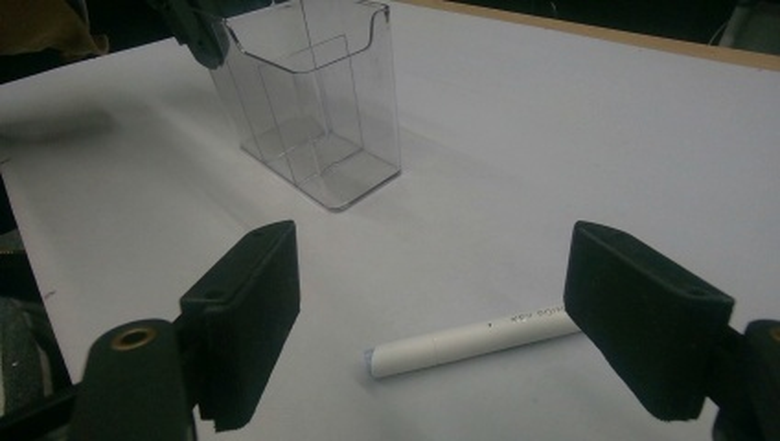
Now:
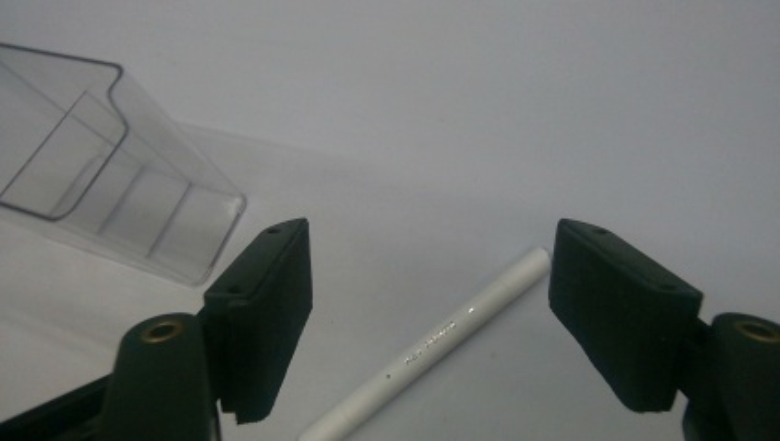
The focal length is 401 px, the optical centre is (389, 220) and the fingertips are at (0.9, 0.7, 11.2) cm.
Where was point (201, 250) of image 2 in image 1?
[348, 191]
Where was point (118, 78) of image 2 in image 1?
[381, 11]
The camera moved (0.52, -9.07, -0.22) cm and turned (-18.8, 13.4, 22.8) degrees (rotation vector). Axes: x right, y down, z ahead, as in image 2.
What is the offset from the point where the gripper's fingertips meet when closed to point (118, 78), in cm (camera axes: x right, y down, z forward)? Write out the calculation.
Match in image 1: (381, 11)
Lens distortion: small
Without the rotation = (381, 11) rotated by (18.8, -13.4, -22.8) degrees = (126, -169)
Shift in y = -169 − 78 = -247 px
Pixels from centre = -169 − 220 = -389 px
Depth = (focal length × move down − pixels from centre × move ahead) ÷ shift = (401 × (-9.07) − (-389) × (-0.22)) ÷ (-247) = (-3637.07 − 85.58) ÷ (-247) = -3722.65 ÷ (-247) = 15.1 cm
Right of the camera = (x − centre x) × depth ÷ focal length = (118 − 389) × 15.1 ÷ 401 = -10.2 cm
Down from the camera = (y − centre y) × depth ÷ focal length = (78 − 220) × 15.1 ÷ 401 = -5.3 cm
Offset = (right, down, depth) − fingertips = (-10.2, -5.3, 15.1) − (0.9, 0.7, 11.2) = (-11.1, -6.0, 3.9) cm
Between the fingers? no
